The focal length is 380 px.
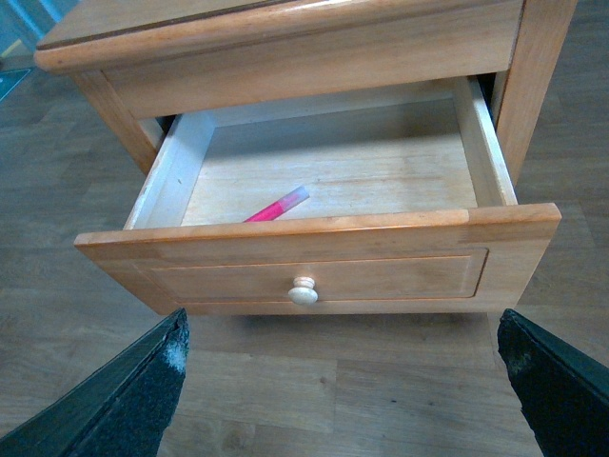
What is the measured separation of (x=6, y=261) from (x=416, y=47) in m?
1.079

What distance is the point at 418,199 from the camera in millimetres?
401

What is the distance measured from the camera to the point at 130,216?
37.6cm

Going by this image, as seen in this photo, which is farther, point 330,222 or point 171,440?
point 171,440

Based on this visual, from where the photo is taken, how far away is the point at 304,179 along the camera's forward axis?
0.456 m

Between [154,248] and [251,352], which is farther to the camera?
[251,352]

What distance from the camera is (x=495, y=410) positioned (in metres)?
0.529

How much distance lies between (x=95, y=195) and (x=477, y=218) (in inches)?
40.96

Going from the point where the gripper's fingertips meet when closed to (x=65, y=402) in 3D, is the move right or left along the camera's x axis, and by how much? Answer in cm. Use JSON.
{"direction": "left", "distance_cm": 5.0}

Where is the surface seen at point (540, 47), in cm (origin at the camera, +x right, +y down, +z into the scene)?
(19.4, -15.4, 31.0)

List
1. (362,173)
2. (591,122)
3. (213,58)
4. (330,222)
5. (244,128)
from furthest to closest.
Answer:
(591,122) > (244,128) > (362,173) > (213,58) > (330,222)

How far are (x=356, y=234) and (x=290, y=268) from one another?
0.071 m

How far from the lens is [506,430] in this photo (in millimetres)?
513

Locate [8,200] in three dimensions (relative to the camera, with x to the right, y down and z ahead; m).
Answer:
(-0.874, -0.096, 1.103)

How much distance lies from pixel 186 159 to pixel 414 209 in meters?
0.284

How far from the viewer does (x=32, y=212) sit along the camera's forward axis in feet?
3.413

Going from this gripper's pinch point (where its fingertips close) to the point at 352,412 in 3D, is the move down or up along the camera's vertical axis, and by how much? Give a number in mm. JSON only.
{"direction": "down", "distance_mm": 248}

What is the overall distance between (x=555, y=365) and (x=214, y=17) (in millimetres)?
339

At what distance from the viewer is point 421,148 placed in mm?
442

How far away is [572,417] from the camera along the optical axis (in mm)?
75

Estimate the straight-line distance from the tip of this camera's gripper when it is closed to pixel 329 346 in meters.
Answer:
0.562

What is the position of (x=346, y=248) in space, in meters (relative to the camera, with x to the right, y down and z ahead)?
(0.031, 0.012, 0.285)

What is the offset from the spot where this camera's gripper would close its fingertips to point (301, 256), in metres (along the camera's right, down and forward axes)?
(-0.011, -0.004, 0.199)

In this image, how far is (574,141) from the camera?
2.558 ft

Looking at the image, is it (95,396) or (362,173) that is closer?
(95,396)

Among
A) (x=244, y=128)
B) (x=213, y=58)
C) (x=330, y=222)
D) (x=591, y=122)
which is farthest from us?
(x=591, y=122)

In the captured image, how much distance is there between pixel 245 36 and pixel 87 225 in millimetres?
834
